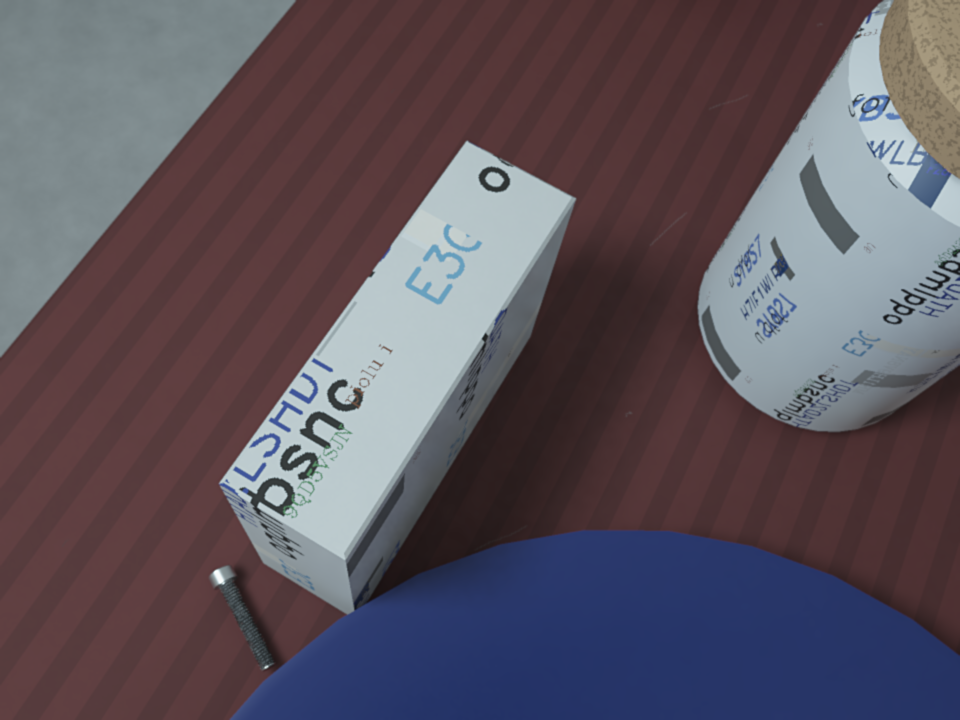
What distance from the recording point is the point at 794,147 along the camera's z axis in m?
0.213

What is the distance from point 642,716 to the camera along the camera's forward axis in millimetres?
229

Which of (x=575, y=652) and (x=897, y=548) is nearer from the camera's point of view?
(x=575, y=652)

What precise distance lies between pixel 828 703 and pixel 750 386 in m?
0.081

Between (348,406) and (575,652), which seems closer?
(348,406)

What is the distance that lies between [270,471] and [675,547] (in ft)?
0.343

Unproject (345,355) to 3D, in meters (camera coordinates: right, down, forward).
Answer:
(-0.026, -0.001, 0.187)

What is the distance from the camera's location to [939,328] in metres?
0.204

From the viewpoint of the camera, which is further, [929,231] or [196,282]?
[196,282]

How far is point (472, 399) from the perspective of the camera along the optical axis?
224mm

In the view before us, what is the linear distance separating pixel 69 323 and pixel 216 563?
0.261 ft

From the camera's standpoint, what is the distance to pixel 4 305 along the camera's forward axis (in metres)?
1.191

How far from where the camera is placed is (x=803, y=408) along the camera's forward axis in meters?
0.253

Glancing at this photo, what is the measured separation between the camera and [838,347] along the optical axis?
0.732 ft

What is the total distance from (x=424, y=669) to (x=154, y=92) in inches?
50.41

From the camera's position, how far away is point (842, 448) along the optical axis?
0.881 ft

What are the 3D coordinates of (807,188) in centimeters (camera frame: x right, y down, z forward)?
(7.0, -3.7, 20.5)
